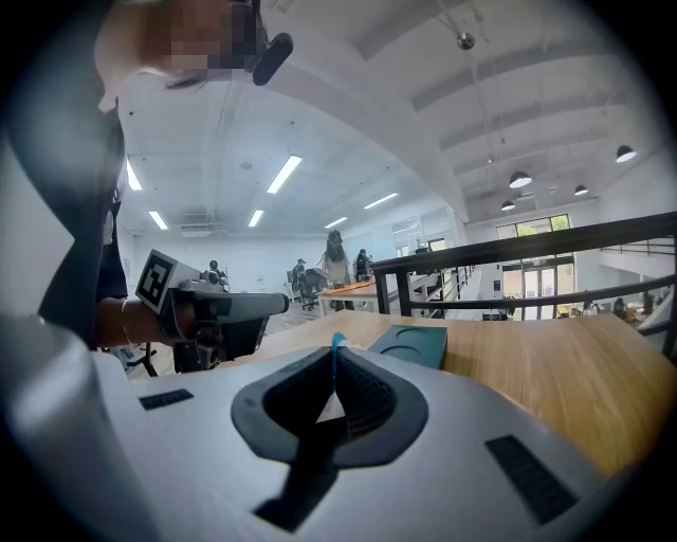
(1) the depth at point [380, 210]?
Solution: Depth: 618cm.
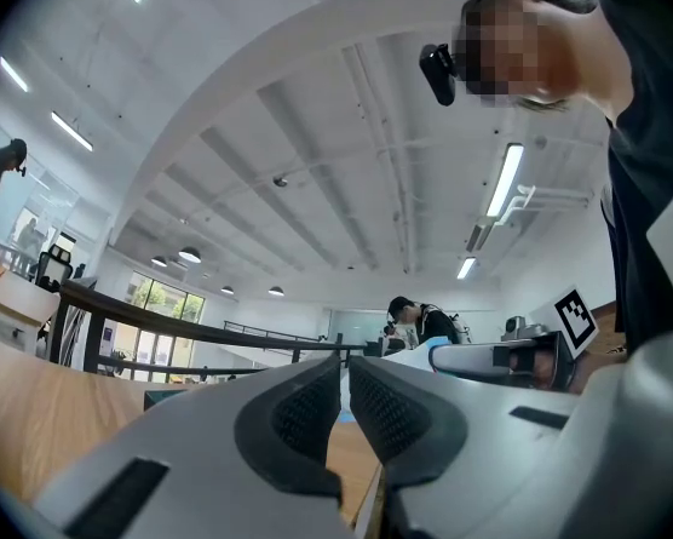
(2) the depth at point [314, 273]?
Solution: Depth: 759cm.
